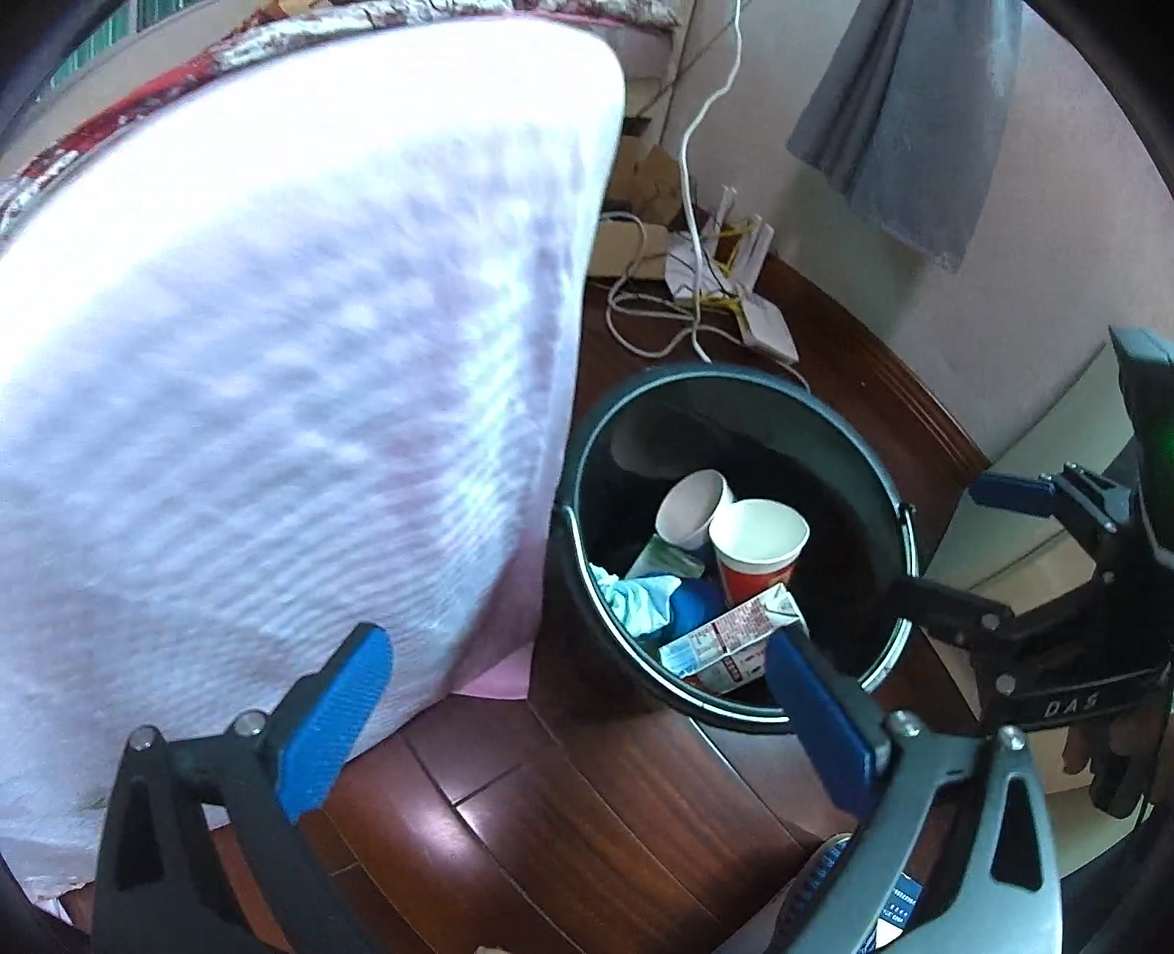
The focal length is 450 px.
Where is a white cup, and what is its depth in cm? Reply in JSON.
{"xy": [687, 511], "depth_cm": 37.1}
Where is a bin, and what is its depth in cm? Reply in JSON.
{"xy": [776, 442], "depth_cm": 32.6}
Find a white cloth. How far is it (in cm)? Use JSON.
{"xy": [291, 326], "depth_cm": 6.5}
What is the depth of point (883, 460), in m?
0.610
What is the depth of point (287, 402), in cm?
7.7
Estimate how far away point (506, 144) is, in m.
0.064
